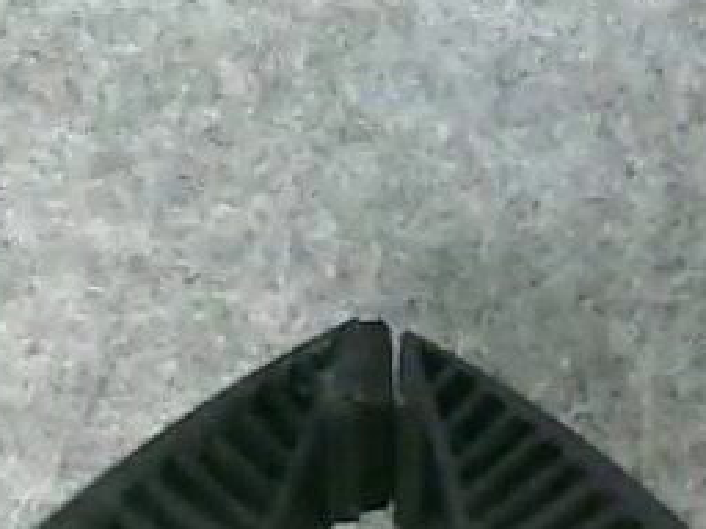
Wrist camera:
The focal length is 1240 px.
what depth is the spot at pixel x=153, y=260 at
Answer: 14.3 cm.
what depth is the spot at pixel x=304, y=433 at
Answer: 11.4 cm.
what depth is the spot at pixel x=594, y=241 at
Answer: 13.7 cm.
